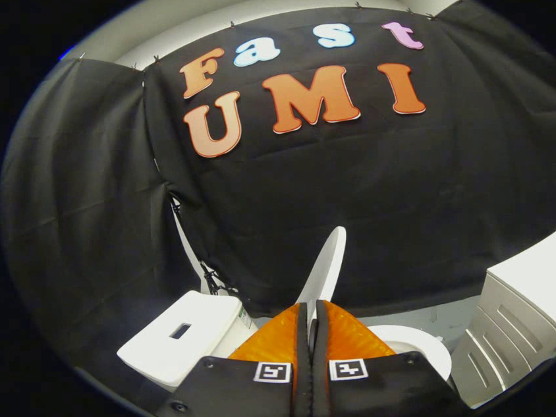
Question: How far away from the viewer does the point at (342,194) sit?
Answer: 85.8 centimetres

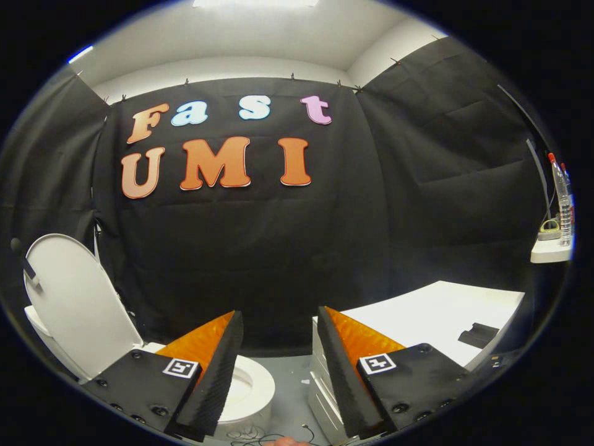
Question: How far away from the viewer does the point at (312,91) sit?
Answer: 101.1 centimetres

